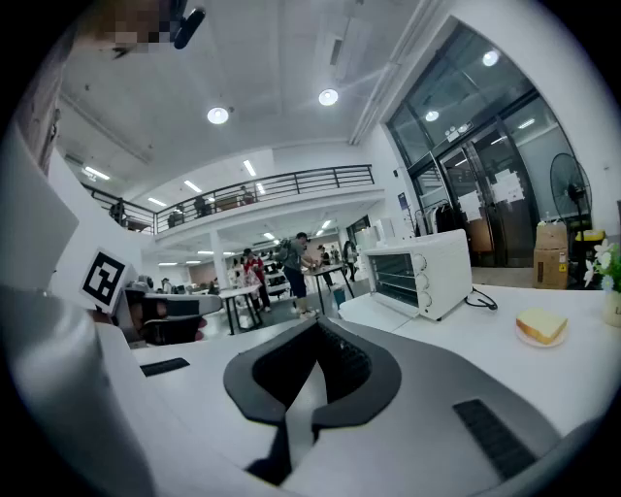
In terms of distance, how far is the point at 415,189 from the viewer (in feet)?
10.774

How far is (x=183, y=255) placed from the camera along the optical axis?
13.682 feet

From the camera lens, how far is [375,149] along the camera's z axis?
3952 mm

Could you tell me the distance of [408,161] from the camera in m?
3.230

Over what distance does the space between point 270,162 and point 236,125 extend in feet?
4.837

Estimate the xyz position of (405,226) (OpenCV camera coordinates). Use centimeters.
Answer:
(240.2, -60.4, 371.6)

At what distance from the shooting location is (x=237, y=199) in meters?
3.884

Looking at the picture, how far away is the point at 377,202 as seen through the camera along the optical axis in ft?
15.219

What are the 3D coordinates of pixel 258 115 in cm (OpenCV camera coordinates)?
(-158.3, -352.1, 296.7)

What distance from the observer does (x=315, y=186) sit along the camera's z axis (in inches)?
164.33

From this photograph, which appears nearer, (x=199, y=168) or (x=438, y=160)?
(x=438, y=160)

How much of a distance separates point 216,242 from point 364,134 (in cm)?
572.8

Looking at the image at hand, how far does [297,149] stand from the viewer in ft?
13.909

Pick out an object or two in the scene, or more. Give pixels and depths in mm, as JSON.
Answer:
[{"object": "toaster oven", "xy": [421, 272], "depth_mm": 387}]

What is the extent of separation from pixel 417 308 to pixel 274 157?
5124 mm

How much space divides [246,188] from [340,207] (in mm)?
2855

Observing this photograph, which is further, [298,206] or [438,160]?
[298,206]
